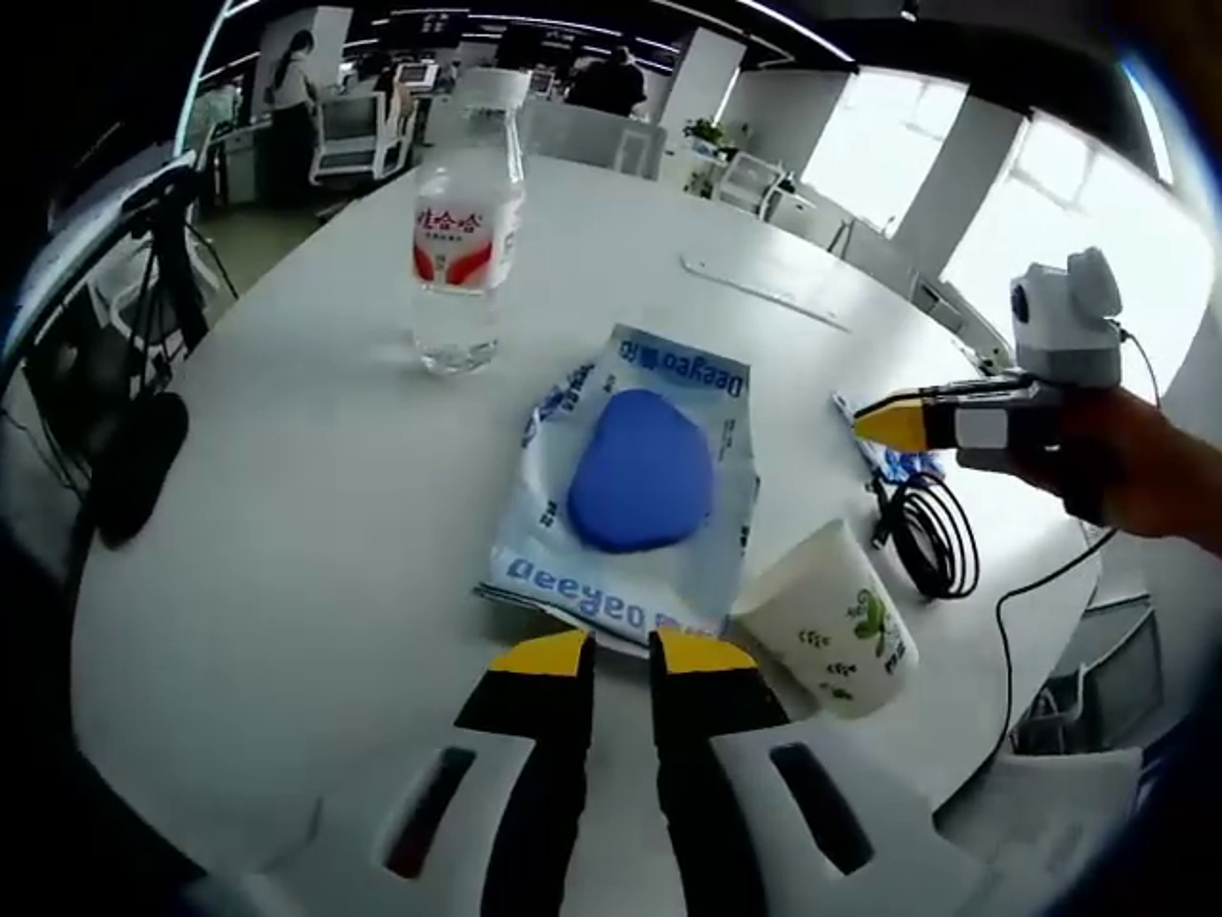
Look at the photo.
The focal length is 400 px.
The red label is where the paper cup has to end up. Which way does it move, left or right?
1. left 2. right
1
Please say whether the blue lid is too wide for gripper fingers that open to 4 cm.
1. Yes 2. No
1
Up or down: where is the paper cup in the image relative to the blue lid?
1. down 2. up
1
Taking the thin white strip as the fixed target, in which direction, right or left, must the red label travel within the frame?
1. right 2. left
1
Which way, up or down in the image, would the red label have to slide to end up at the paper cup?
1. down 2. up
1
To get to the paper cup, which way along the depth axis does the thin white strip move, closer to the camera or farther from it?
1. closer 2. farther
1
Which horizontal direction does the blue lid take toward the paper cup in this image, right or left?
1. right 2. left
1
